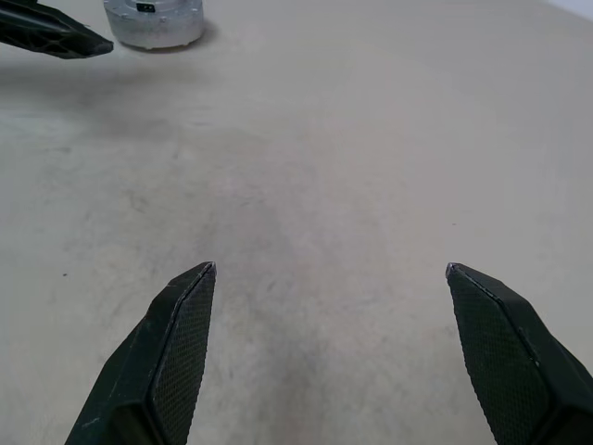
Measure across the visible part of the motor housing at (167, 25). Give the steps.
Physical size ≈ 7.8 cm
Opposite edges: (109, 25), (203, 25)
Size in pixels = 203 - 109 = 94 px
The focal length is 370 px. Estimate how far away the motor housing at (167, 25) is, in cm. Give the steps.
Distance from the camera = focal length * physical size / size in pixels = 370 * 7.8 / 94 = 30.7 cm
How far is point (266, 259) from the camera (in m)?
0.186
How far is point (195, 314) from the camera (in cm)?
8.7
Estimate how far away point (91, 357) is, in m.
0.146
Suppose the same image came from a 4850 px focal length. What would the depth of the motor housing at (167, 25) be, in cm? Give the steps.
Distance from the camera = focal length * physical size / size in pixels = 4850 * 7.8 / 94 = 402.4 cm
